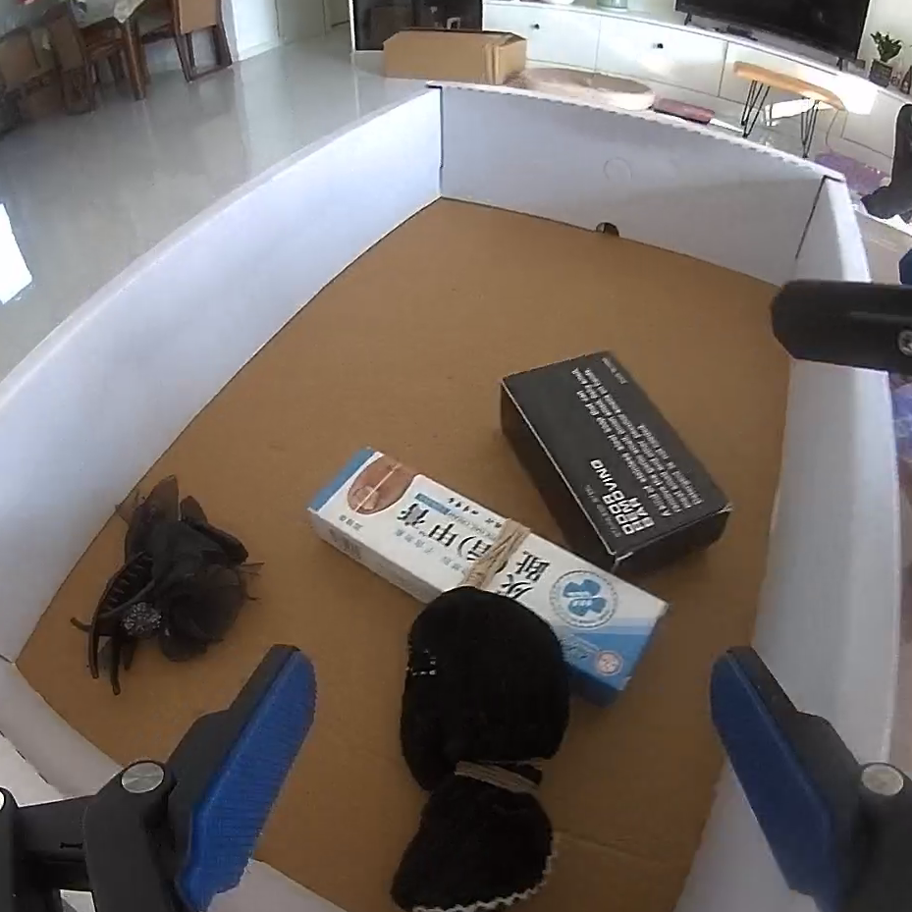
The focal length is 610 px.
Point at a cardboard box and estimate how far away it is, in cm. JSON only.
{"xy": [633, 502], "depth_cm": 22.4}
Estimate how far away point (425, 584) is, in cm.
21.5
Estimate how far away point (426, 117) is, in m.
0.381
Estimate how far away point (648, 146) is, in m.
0.364
